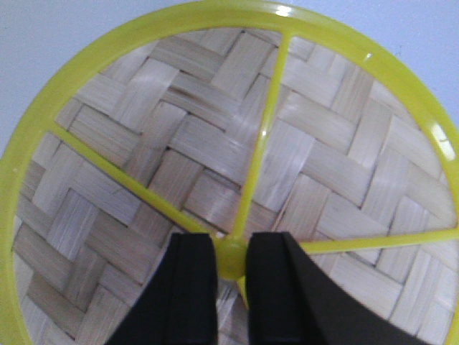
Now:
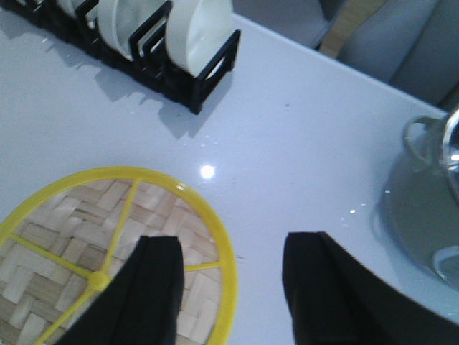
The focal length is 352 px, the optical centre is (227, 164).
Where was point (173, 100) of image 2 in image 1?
out of view
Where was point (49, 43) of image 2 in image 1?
out of view
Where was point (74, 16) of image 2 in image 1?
out of view
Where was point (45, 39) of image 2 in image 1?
out of view
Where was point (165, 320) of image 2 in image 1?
on the gripper
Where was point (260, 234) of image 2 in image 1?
hidden
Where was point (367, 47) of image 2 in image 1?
out of view
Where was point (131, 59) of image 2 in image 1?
out of view
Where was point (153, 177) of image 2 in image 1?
[323, 30]
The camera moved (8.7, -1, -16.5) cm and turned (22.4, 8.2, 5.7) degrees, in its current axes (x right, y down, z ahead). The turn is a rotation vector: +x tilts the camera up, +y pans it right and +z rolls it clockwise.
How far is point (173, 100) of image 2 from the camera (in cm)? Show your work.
Match in image 1: out of view, so can't triangulate
Depth by eye ≈ 56.0 cm
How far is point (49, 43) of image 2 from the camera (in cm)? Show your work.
Match in image 1: out of view, so can't triangulate
Depth by eye ≈ 58.8 cm
